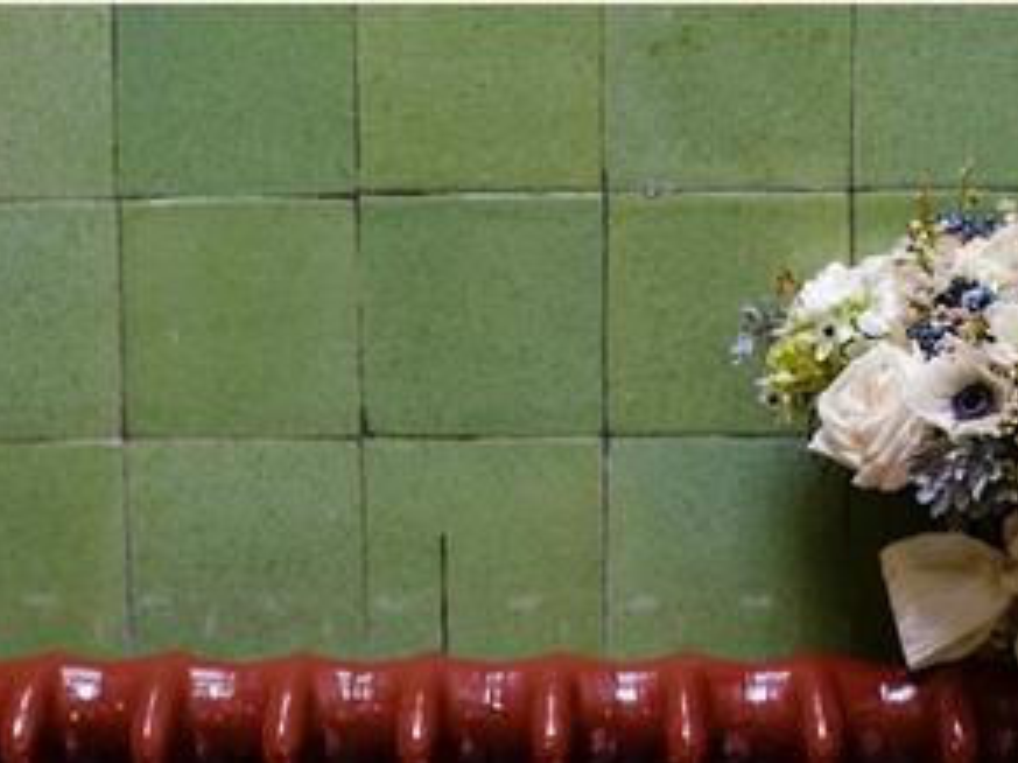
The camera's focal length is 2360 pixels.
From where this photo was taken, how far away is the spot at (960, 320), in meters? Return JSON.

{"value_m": 1.33}

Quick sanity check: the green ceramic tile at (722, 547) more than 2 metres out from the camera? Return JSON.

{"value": false}

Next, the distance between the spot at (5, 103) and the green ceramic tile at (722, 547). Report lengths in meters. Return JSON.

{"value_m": 0.54}

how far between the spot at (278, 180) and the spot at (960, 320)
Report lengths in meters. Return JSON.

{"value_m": 0.45}

